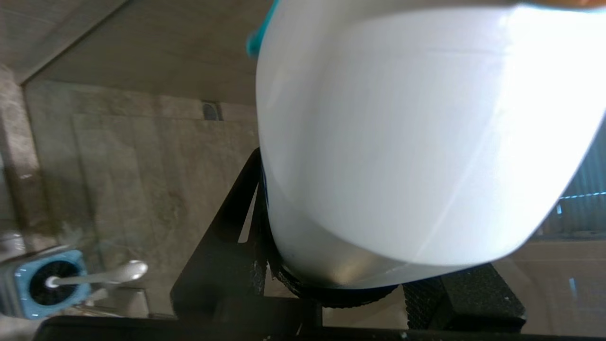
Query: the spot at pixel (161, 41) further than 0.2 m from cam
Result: Yes
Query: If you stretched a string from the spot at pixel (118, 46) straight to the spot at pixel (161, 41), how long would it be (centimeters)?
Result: That's roughly 8.6 cm.
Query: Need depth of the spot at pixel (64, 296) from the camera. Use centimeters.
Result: 57.4 cm from the camera.
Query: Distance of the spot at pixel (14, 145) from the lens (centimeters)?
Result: Roughly 68.0 cm.
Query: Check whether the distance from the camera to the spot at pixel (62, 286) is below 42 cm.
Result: No
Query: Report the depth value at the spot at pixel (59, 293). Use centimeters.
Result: Approximately 57.7 cm.
